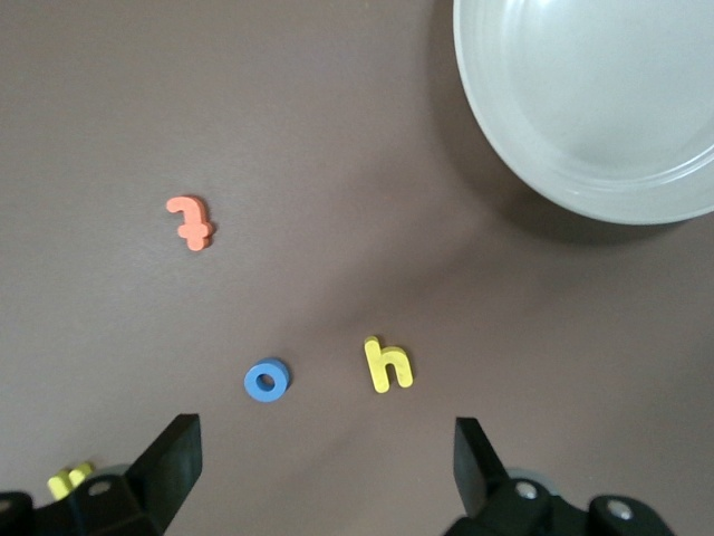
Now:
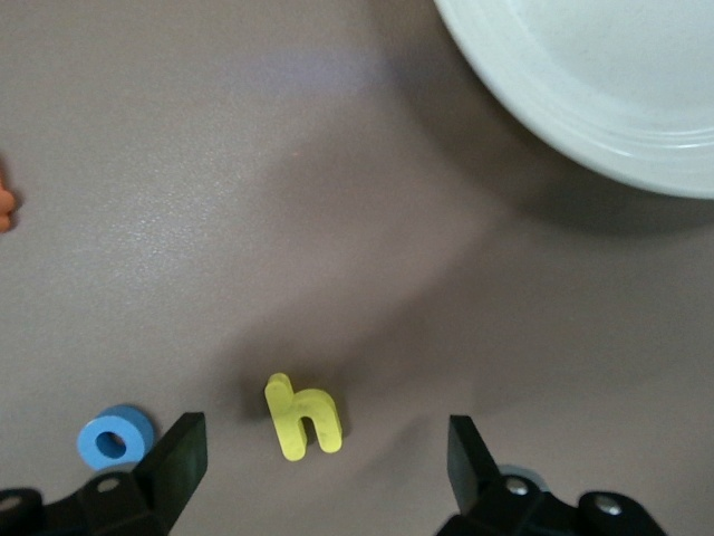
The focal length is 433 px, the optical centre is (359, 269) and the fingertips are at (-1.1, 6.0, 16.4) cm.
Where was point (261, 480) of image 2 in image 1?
[359, 406]
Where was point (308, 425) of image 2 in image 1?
[391, 369]
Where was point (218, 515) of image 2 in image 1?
[329, 430]
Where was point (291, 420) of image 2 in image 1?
[381, 365]
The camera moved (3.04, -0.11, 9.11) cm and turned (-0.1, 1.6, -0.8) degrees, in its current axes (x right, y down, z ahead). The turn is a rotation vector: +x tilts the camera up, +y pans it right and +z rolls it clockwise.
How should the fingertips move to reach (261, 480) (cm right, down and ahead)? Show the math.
In image 1: (359, 406)
Lens distortion: small
Corrected for the turn = (359, 406) rotated by (0.1, -1.6, 0.8) degrees = (345, 405)
Parallax in x = 345 - 261 = 84 px
Pixels from centre = 345 - 359 = -14 px
Depth = (focal length * move right - pixels from centre * move ahead) / parallax = (433 * 3.04 - (-14) * 9.11) / 84 = (1316.32 - (-127.54)) / 84 = 1443.86 / 84 = 17.2 cm
Right of the camera = (x - centre x) * depth / focal length = (261 - 359) * 17.2 / 433 = -3.9 cm
Down from the camera = (y - centre y) * depth / focal length = (480 - 269) * 17.2 / 433 = 8.4 cm
Offset = (right, down, depth) - fingertips = (-3.9, 8.4, 17.2) - (-1.1, 6.0, 16.4) = (-2.8, 2.4, 0.8) cm
Is that point where the fingertips would close? no
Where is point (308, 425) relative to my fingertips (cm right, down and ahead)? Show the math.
In image 1: (391, 369)
Lens distortion: small
Corrected for the turn = (391, 369) rotated by (0.1, -1.6, 0.8) degrees = (377, 368)
Parallax in x = 377 - 308 = 69 px
Pixels from centre = 377 - 359 = 18 px
Depth = (focal length * move right - pixels from centre * move ahead) / parallax = (433 * 3.04 - 18 * 9.11) / 69 = (1316.32 - 163.98) / 69 = 1152.34 / 69 = 16.7 cm
Right of the camera = (x - centre x) * depth / focal length = (308 - 359) * 16.7 / 433 = -2.0 cm
Down from the camera = (y - centre y) * depth / focal length = (425 - 269) * 16.7 / 433 = 6.0 cm
Offset = (right, down, depth) - fingertips = (-2.0, 6.0, 16.7) - (-1.1, 6.0, 16.4) = (-0.9, 0.0, 0.3) cm
Is that point where the fingertips would close? yes
